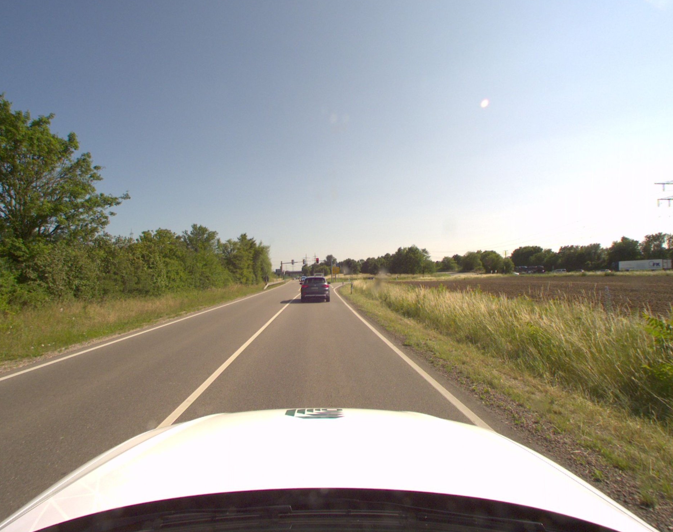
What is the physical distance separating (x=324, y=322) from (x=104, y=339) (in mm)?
6321

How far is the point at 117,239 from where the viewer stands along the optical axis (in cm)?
1908

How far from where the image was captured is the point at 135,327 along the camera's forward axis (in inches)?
426

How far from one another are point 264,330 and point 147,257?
43.3ft

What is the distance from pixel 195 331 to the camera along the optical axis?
9.86 meters

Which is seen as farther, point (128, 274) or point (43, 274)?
point (128, 274)

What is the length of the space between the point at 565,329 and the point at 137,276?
59.5ft

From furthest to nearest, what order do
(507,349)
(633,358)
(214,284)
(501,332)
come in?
(214,284) → (501,332) → (507,349) → (633,358)

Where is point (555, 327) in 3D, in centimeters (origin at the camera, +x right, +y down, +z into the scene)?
(410, 116, 698)

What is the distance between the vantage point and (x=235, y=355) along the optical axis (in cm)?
668

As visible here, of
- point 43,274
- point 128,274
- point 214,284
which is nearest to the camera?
point 43,274

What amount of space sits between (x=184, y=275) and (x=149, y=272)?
5.73 metres

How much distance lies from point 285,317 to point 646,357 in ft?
34.2

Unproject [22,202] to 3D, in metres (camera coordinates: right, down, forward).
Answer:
(-11.61, -2.32, 12.02)

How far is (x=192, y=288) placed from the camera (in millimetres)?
24955

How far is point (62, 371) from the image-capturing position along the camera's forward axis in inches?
215

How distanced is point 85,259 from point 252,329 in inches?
336

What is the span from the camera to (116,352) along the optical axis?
695 cm

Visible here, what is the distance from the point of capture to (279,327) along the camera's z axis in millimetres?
10535

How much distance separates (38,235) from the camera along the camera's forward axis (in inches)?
493

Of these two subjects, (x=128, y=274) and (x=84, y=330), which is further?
(x=128, y=274)

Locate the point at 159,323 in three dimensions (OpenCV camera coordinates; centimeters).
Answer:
(-630, 201, 1181)

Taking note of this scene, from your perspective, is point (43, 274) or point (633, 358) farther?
point (43, 274)
